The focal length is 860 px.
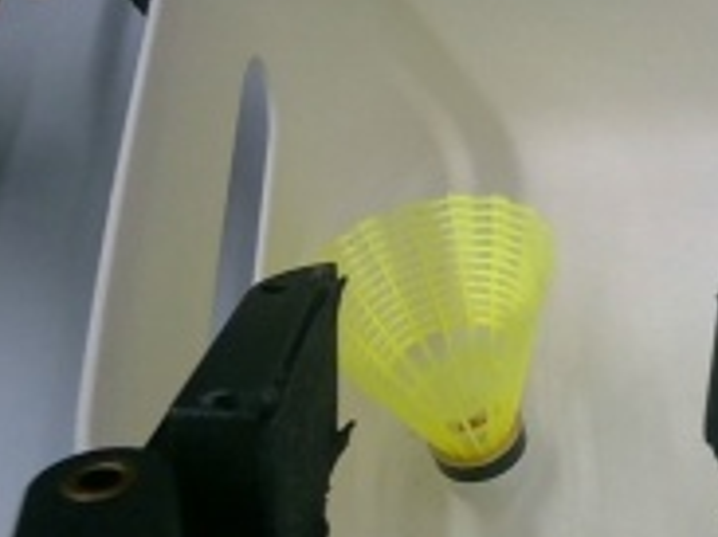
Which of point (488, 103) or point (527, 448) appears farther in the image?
point (488, 103)

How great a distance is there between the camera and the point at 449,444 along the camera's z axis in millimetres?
232

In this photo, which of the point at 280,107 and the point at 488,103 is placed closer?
the point at 280,107

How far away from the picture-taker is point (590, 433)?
25.1cm

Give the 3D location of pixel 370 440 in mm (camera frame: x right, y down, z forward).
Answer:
(4, 53, 262)

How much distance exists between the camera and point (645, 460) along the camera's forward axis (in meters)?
0.244

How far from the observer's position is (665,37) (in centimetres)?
25.5

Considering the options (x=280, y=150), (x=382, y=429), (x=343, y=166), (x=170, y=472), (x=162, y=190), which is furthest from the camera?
(x=382, y=429)

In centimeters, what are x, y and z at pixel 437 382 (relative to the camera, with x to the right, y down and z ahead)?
(2.1, 2.9, 22.0)

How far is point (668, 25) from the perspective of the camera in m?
0.251

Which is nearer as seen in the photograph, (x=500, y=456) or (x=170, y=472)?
(x=170, y=472)

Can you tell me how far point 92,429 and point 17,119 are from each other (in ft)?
0.857

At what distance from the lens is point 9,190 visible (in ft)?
1.087

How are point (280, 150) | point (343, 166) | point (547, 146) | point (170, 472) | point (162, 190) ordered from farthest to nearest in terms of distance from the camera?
point (547, 146), point (343, 166), point (280, 150), point (162, 190), point (170, 472)

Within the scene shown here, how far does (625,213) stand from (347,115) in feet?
0.341

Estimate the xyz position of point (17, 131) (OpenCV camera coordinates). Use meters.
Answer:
(-0.131, -0.053, 0.343)

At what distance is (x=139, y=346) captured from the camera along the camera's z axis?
136mm

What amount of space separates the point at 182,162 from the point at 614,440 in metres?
0.158

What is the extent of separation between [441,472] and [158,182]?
14.2 cm

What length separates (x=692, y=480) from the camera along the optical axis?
0.239 m

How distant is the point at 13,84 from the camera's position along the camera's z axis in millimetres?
354

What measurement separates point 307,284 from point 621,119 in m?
0.215

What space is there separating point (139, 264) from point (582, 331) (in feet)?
0.544
